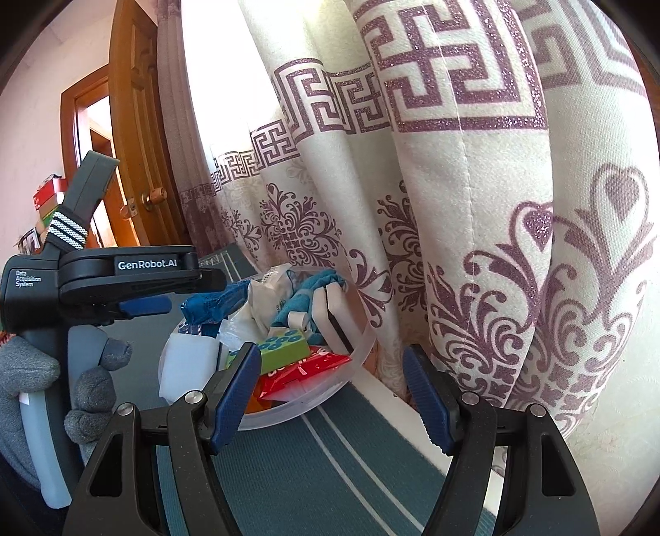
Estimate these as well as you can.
Q: how much behind the surface at (356, 414) is the surface at (302, 327)
A: 32 mm.
Q: Tell me the distance from the camera to the red packet @ (306, 372).
A: 161 mm.
Q: Tell me the distance from the camera to the green dotted box @ (285, 351).
A: 167 mm.
Q: How far from the red packet @ (306, 372) is the green dotted box @ (285, 351)?
A: 20 mm.
Q: Which is further off, the surface at (406, 206) or the surface at (131, 289)?
A: The surface at (406, 206).
Q: How much distance separates the camera from the surface at (300, 210)?
A: 286 mm.
Q: What is the depth value of the surface at (325, 270)?
A: 280 mm.
